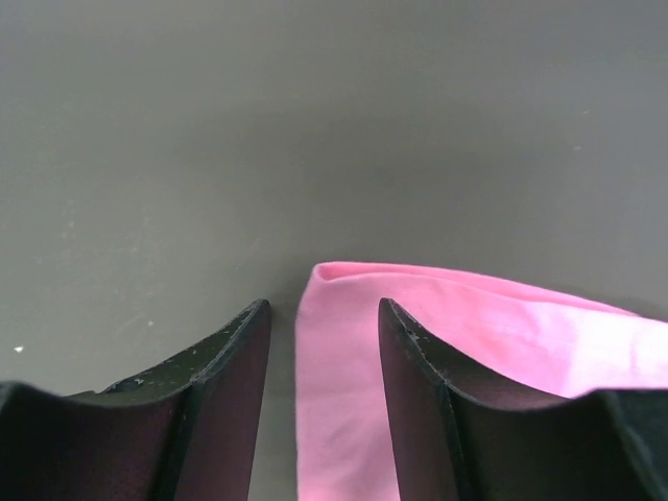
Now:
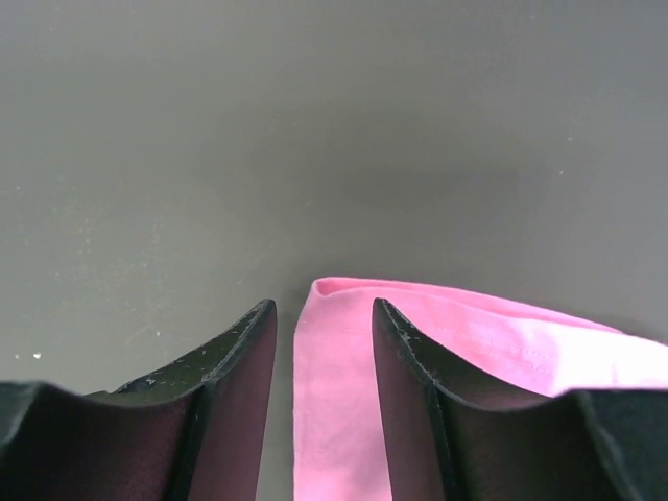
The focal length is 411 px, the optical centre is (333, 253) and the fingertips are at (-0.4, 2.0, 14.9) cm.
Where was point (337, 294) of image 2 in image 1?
[340, 280]
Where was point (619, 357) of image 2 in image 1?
[638, 342]
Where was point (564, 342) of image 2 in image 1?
[581, 327]
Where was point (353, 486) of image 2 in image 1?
[360, 483]
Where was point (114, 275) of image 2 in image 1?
[101, 260]
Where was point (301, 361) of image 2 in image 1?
[302, 351]
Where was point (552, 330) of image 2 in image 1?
[569, 314]
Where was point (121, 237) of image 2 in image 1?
[108, 220]
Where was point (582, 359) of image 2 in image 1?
[600, 344]
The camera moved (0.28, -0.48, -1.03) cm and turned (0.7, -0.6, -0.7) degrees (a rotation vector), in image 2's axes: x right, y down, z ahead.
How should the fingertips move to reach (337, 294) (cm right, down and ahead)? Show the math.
In image 1: (340, 280)
Lens distortion: small
With the camera's turn undone = (340, 280) rotated by (-0.7, 0.6, 0.7) degrees = (344, 285)
Disparity in y = 285 - 294 = -9 px, too small to triangulate
Estimated depth ~ 16.2 cm
Right of the camera = (x - centre x) * depth / focal length = (337 - 333) * 16.2 / 411 = 0.2 cm
Down from the camera = (y - centre y) * depth / focal length = (294 - 253) * 16.2 / 411 = 1.6 cm
From the fingertips = (right, down, depth) - fingertips = (0.2, 1.6, 16.2) - (-0.4, 2.0, 14.9) = (0.6, -0.4, 1.3) cm
Between the fingers? maybe
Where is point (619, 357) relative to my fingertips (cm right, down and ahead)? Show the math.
In image 1: (638, 342)
Lens distortion: small
With the camera's turn undone = (638, 342) rotated by (-0.7, 0.6, 0.7) degrees = (644, 352)
Disparity in x = 644 - 619 = 25 px
Pixels from centre = 644 - 333 = 311 px
Depth = (focal length * move right - pixels from centre * move ahead) / disparity = (411 * 0.28 - 311 * (-1.03)) / 25 = (115.08 - (-320.33)) / 25 = 435.41 / 25 = 17.4 cm
Right of the camera ~ 12.3 cm
Down from the camera ~ 4.5 cm
From the fingertips = (right, down, depth) - fingertips = (12.3, 4.5, 17.4) - (-0.4, 2.0, 14.9) = (12.7, 2.5, 2.5) cm
Between the fingers? no
